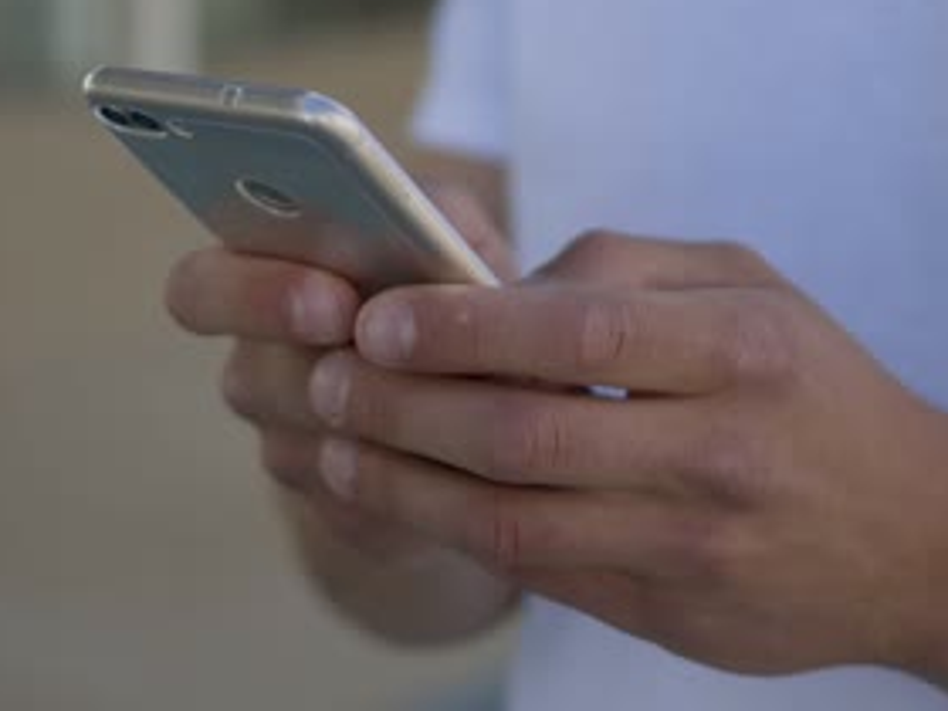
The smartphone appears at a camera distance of 77 centimetres.
